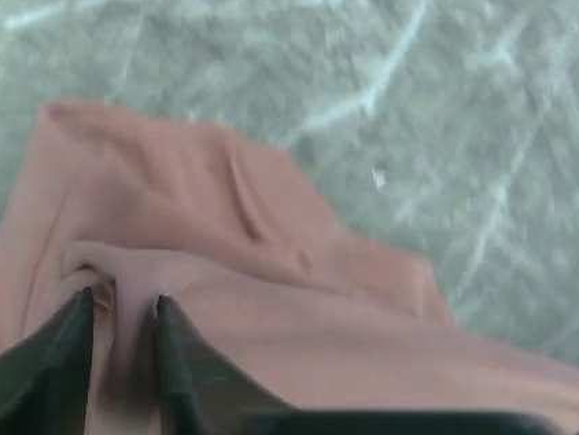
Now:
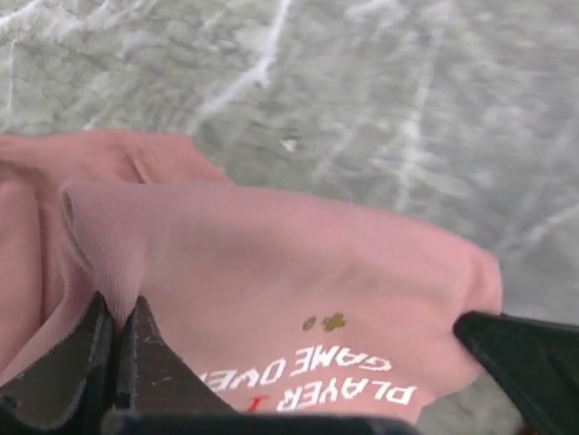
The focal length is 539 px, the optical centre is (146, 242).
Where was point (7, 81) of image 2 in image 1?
[128, 49]
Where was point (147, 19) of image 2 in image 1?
[273, 21]
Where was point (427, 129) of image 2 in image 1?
[515, 196]
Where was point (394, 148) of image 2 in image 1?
[479, 207]
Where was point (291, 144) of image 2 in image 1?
[381, 178]
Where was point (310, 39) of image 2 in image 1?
[422, 77]
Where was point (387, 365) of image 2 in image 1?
hidden
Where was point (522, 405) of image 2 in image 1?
moved
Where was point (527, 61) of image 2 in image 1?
out of view
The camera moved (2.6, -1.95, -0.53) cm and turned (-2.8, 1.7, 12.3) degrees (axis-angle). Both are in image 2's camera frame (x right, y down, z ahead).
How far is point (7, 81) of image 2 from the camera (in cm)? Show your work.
Same point in image 1: (128, 49)
Lens distortion: small
Without the rotation = (128, 49) rotated by (2.8, -1.7, -12.3) degrees = (67, 29)
Shift in x = 67 − 7 = 60 px
Pixels from centre = 67 − 146 = -79 px
Depth = (focal length × move right − pixels from centre × move ahead) / shift = (539 × 2.6 − (-79) × (-0.53)) / 60 = (1401.4 − 41.87) / 60 = 1359.53 / 60 = 22.7 cm
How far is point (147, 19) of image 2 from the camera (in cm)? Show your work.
Same point in image 1: (273, 21)
Lens distortion: small
Without the rotation = (273, 21) rotated by (2.8, -1.7, -12.3) degrees = (205, -30)
Shift in x = 205 − 147 = 58 px
Pixels from centre = 205 − 146 = 59 px
Depth = (focal length × move right − pixels from centre × move ahead) / shift = (539 × 2.6 − 59 × (-0.53)) / 58 = (1401.4 − (-31.27)) / 58 = 1432.67 / 58 = 24.7 cm
